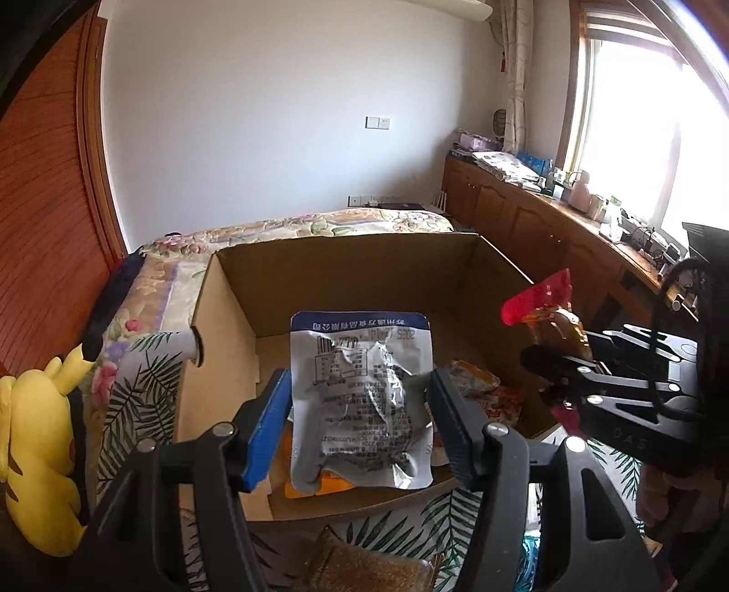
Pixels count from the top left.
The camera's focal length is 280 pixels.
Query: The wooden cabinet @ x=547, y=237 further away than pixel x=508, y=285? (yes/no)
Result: Yes
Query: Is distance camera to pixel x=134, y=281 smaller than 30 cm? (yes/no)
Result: No
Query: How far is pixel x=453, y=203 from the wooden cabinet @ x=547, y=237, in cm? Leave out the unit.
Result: 92
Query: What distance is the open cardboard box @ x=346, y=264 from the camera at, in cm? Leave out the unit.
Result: 30
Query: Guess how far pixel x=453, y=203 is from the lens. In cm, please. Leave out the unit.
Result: 198
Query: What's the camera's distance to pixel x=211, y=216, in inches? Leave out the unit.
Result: 68
